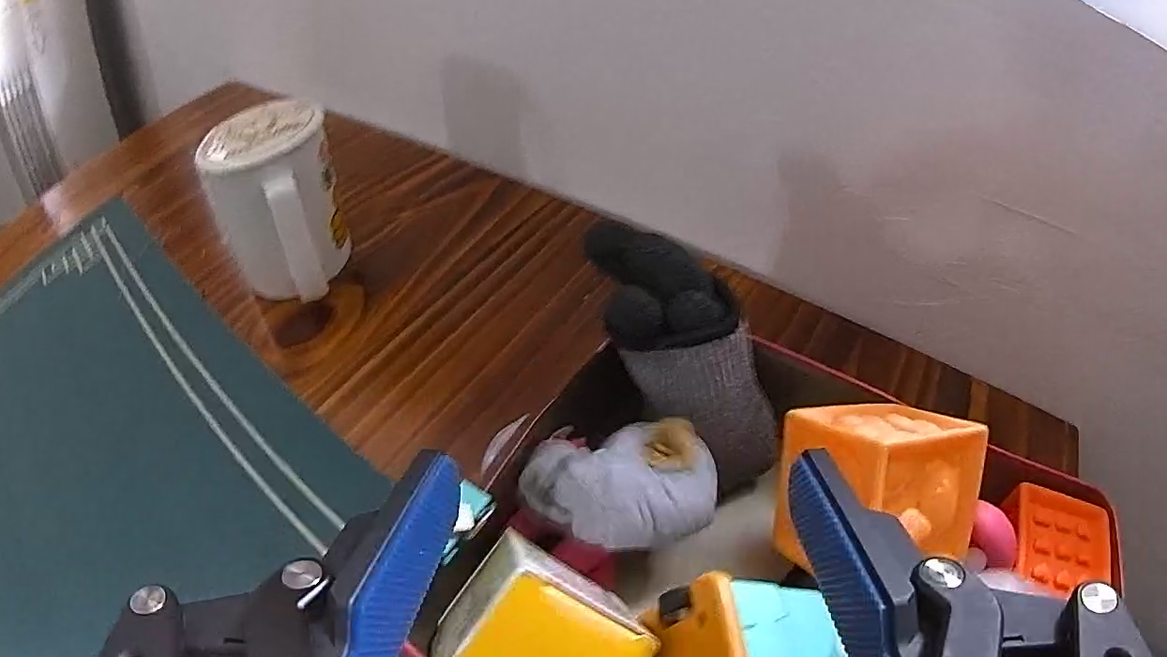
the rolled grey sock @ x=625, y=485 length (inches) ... 2.7
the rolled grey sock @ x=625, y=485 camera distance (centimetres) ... 18.2
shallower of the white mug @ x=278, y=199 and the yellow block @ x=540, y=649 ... yellow block
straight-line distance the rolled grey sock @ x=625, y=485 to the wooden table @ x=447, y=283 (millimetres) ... 208
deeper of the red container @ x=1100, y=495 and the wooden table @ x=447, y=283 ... wooden table
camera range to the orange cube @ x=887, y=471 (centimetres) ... 15.4
